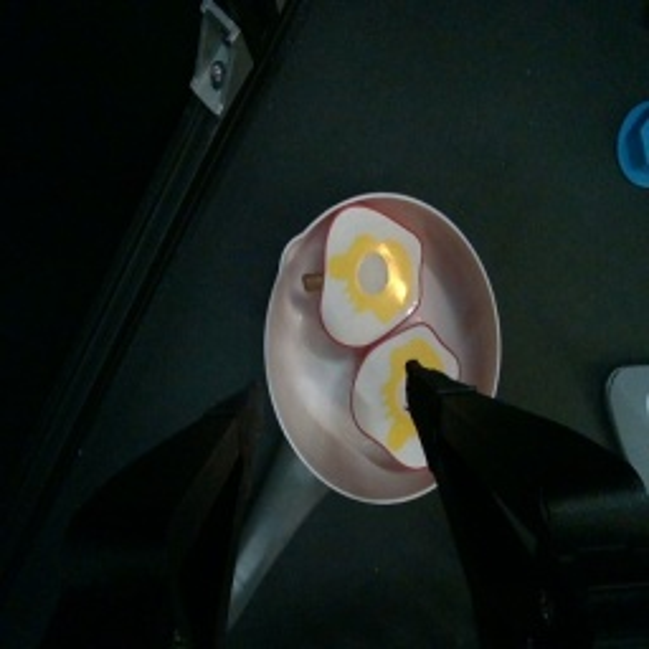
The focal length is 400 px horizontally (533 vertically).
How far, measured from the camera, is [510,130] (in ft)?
0.734

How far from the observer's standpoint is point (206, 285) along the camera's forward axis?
234 millimetres

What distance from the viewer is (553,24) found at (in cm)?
21.8

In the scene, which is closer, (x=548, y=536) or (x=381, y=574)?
(x=548, y=536)

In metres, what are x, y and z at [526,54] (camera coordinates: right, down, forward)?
(0.112, -0.114, 0.219)

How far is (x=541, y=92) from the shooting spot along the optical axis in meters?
0.221

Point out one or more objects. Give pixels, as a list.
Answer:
- pan (323, 381)

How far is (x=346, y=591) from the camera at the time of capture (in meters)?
0.245

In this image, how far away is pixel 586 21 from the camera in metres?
0.217

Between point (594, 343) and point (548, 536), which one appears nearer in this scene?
point (548, 536)

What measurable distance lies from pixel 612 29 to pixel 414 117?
113 mm

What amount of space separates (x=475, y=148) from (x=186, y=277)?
0.177m

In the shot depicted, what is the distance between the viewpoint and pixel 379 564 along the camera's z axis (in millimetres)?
243

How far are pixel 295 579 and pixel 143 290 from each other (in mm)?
162

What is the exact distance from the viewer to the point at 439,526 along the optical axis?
0.788 ft

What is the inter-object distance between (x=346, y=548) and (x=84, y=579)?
0.196 m

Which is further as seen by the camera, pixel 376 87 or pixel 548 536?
pixel 376 87

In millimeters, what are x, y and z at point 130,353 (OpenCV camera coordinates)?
(-118, 12, 240)
